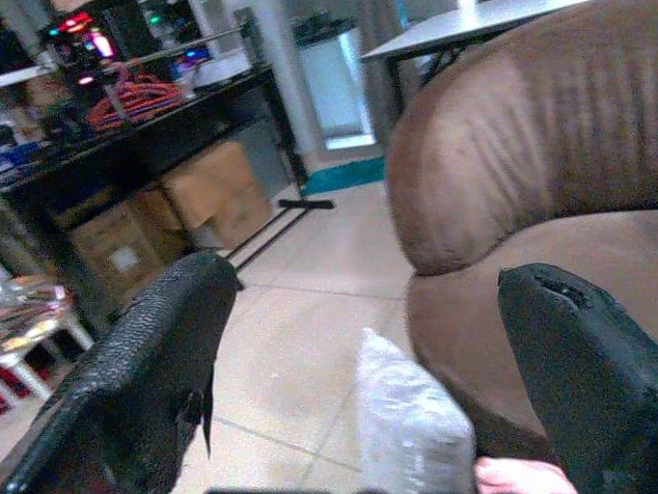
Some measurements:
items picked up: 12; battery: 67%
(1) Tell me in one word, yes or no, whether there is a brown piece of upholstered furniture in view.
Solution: Yes
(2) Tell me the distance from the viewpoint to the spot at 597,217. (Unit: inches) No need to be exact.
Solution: approx. 32 in
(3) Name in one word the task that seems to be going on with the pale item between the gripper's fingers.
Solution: Grasping
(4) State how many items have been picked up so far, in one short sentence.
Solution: 12 items have been picked up so far.
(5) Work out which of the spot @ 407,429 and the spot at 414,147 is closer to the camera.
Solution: the spot @ 407,429
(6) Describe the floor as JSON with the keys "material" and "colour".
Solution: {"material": "tile", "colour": "off-white"}
